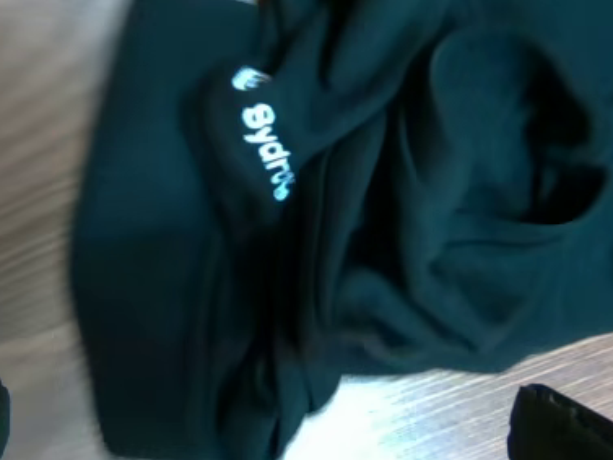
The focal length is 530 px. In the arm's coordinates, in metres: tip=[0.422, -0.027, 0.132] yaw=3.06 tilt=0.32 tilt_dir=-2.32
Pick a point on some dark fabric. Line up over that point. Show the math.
Dark fabric: pixel (467, 197)
Going straight down, the gripper lands at: (196, 231)
Error right in the image ~ 0.125 m
Error up in the image ~ 0.012 m
Image right, in the arm's axes = (cos(yaw), sin(yaw)) = (cos(3.06), sin(3.06)) = (-0.997, 0.082)
Image up, in the arm's axes = (-sin(yaw), cos(yaw)) = (-0.082, -0.997)
Move = error right * image right + error up * image up = 0.125 * (-0.997, 0.082) + 0.012 * (-0.082, -0.997) = (-0.126, -0.002) m
Goal = tip + move = (0.422, -0.027) + (-0.126, -0.002) = (0.296, -0.029) m
Distance to move = sqrt((-0.126)**2 + (-0.002)**2) = 0.126 m
Lined up before moving (within 0.02 m)? 0.126 >= 0.02, so no
